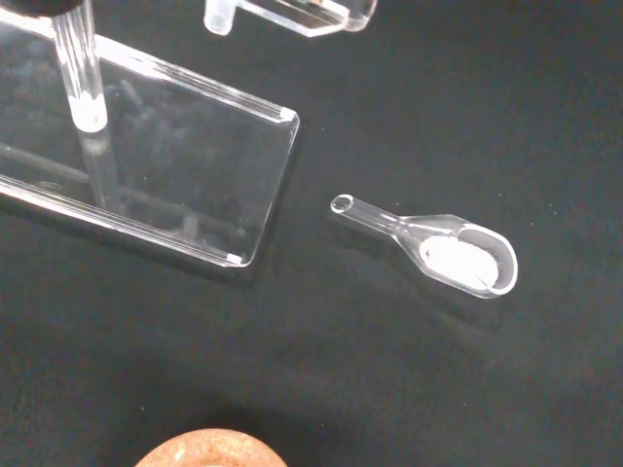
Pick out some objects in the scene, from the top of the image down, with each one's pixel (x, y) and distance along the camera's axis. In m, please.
1. clear plastic tray: [185, 161]; 0.308 m
2. glass scoop with powder: [480, 262]; 0.325 m

